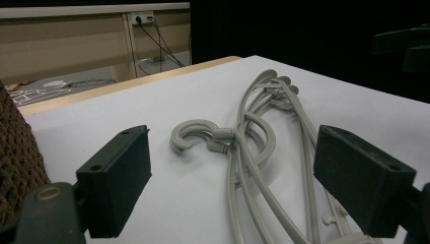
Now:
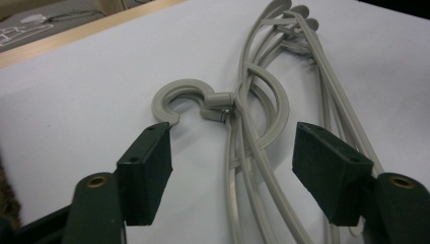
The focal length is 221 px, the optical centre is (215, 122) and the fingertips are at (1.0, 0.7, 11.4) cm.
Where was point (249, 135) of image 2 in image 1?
[246, 157]
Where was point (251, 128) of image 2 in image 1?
[247, 153]
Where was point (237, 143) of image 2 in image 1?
[236, 166]
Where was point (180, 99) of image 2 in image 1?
[191, 136]
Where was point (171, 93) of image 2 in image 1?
[185, 129]
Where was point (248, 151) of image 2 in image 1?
[245, 169]
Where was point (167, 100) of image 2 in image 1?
[182, 134]
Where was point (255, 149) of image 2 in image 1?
[251, 166]
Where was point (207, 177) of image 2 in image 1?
[212, 191]
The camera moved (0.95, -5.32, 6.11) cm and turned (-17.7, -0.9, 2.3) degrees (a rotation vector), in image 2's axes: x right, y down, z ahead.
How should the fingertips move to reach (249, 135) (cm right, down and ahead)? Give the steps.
Same point in image 1: (246, 157)
Lens distortion: small
With the camera's turn undone = (246, 157) rotated by (17.7, 0.9, -2.3) degrees = (250, 87)
Parallax in y = 87 - 135 = -48 px
Pixels from centre = 87 - 122 = -35 px
Depth = (focal length · move down - pixels from centre · move ahead) / parallax = (221 · (-5.32) - (-35) · 6.11) / (-48) = (-1175.72 - (-213.85)) / (-48) = -961.87 / (-48) = 20.0 cm
Right of the camera = (x - centre x) · depth / focal length = (249 - 215) · 20.0 / 221 = 3.1 cm
Down from the camera = (y - centre y) · depth / focal length = (135 - 122) · 20.0 / 221 = 1.2 cm
From the fingertips = (right, down, depth) - fingertips = (3.1, 1.2, 20.0) - (1.0, 0.7, 11.4) = (2.1, 0.5, 8.6) cm
Between the fingers? no
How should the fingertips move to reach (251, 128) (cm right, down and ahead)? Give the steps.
Same point in image 1: (247, 153)
Lens distortion: small
With the camera's turn undone = (247, 153) rotated by (17.7, 0.9, -2.3) degrees = (251, 83)
Parallax in y = 83 - 128 = -45 px
Pixels from centre = 83 - 122 = -39 px
Depth = (focal length · move down - pixels from centre · move ahead) / parallax = (221 · (-5.32) - (-39) · 6.11) / (-45) = (-1175.72 - (-238.29)) / (-45) = -937.43 / (-45) = 20.8 cm
Right of the camera = (x - centre x) · depth / focal length = (251 - 215) · 20.8 / 221 = 3.4 cm
Down from the camera = (y - centre y) · depth / focal length = (128 - 122) · 20.8 / 221 = 0.6 cm
From the fingertips = (right, down, depth) - fingertips = (3.4, 0.6, 20.8) - (1.0, 0.7, 11.4) = (2.4, -0.1, 9.4) cm
Between the fingers? no
